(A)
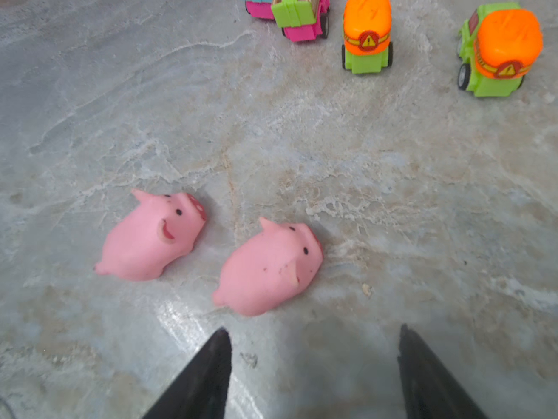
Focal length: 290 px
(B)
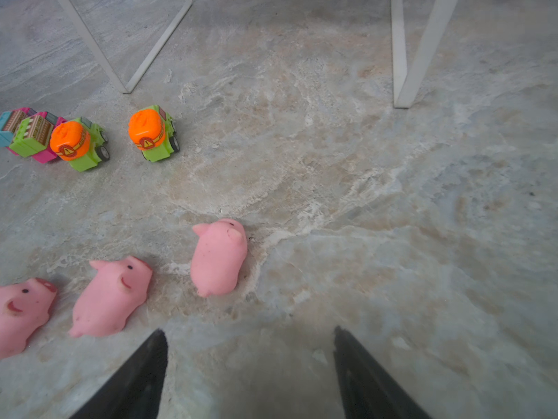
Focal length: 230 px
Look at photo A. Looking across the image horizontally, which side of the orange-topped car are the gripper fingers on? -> Left.
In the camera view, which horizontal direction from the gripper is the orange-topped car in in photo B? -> Left.
